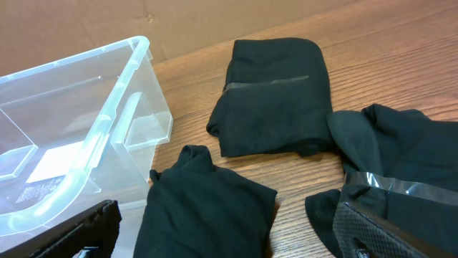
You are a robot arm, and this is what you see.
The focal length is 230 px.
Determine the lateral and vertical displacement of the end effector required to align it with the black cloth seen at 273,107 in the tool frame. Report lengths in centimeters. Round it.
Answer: Right: 6 centimeters, down: 3 centimeters
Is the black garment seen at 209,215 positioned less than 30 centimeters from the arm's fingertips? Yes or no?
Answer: Yes
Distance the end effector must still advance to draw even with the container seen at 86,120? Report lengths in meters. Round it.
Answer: 0.30 meters
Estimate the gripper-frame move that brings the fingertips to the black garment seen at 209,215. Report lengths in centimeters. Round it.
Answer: Left: 2 centimeters, down: 8 centimeters, forward: 8 centimeters
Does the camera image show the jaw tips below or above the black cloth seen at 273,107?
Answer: Below
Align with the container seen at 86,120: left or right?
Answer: Left
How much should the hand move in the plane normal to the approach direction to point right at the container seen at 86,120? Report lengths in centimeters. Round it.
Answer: Left: 25 centimeters, down: 9 centimeters
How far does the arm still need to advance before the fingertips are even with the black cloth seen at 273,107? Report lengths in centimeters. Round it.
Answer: 21 centimeters
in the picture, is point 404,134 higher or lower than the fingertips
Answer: Higher
